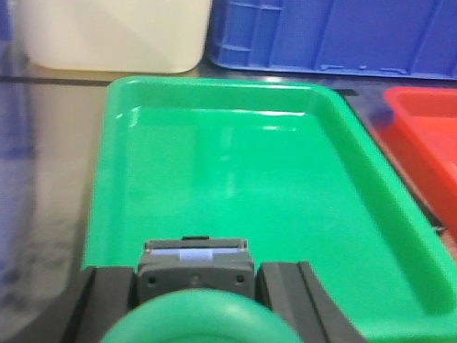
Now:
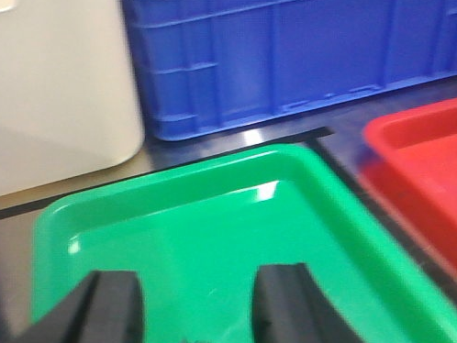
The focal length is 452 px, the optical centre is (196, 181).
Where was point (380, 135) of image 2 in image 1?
[398, 100]
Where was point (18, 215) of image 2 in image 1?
[90, 86]
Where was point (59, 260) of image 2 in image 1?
[123, 118]
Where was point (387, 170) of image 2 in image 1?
[395, 128]
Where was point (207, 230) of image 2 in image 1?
[241, 131]
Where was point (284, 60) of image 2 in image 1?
[336, 23]
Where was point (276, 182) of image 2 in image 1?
[302, 114]
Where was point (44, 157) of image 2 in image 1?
[122, 45]
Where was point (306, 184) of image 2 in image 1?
[328, 119]
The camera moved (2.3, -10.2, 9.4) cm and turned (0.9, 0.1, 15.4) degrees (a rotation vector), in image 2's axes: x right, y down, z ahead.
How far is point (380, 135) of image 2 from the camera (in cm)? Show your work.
Same point in image 1: (398, 100)
Lens distortion: small
With the camera's turn undone = (398, 100) rotated by (-0.9, -0.1, -15.4) degrees = (369, 57)
Parallax in y = 57 - 135 = -78 px
Pixels from centre = 57 - 181 = -124 px
Depth = (focal length * move down - pixels from centre * move ahead) / parallax = (452 * (-10.2) - (-124) * 9.4) / (-78) = (-4610.4 - (-1165.6)) / (-78) = -3444.8 / (-78) = 44.2 cm
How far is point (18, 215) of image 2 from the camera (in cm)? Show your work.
Same point in image 1: (90, 86)
Lens distortion: small
With the camera's turn undone = (90, 86) rotated by (-0.9, -0.1, -15.4) degrees = (69, 125)
Parallax in y = 125 - 215 = -90 px
Pixels from centre = 125 - 181 = -56 px
Depth = (focal length * move down - pixels from centre * move ahead) / parallax = (452 * (-10.2) - (-56) * 9.4) / (-90) = (-4610.4 - (-526.4)) / (-90) = -4084 / (-90) = 45.4 cm
